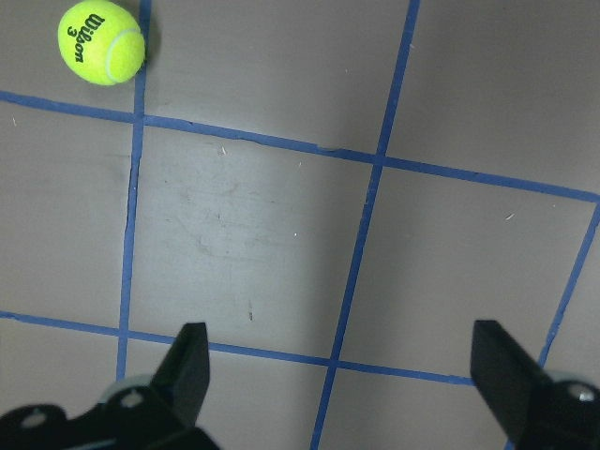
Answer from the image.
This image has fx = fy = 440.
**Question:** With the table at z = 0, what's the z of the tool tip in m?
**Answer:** The drop is 0.299 metres.

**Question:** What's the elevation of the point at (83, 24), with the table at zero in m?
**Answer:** It's 0.052 metres up.

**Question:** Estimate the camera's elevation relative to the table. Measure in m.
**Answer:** The camera is at 0.440 metres.

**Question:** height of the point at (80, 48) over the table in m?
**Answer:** Its height is 0.055 metres.

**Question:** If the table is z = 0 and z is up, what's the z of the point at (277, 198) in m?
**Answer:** It's 0.000 metres up.

